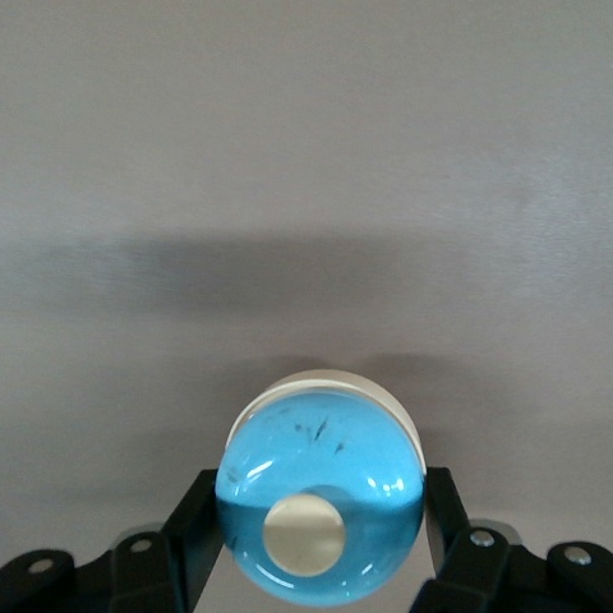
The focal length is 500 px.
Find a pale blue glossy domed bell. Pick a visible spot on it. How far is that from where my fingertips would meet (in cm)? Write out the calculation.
Where the fingertips would meet: at (324, 488), depth ≈ 16.4 cm
Pale blue glossy domed bell: at (321, 484), depth ≈ 11.9 cm
Ahead = object depth - fingertip depth = 11.9 - 16.4 = -4.5 cm
Right of the fingertips ≈ 0.2 cm
Down from the fingertips ≈ -1.7 cm
Distance = sqrt(ahead^2 + right^2 + down^2) = sqrt((-4.5)^2 + 0.2^2 + (-1.7)^2) = 4.8 cm
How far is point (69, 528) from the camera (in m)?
0.21
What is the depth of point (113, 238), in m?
0.19
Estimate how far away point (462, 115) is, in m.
0.18
